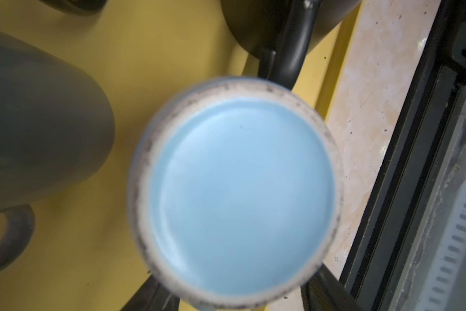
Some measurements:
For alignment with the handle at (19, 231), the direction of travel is left.
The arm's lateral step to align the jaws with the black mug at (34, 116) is 8 cm to the left.
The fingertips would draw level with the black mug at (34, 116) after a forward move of 1 cm.
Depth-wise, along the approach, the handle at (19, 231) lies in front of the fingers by 2 cm.
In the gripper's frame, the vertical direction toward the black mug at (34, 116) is up.
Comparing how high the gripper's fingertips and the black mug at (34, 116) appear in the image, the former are lower.
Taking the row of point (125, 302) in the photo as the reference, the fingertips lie above it.
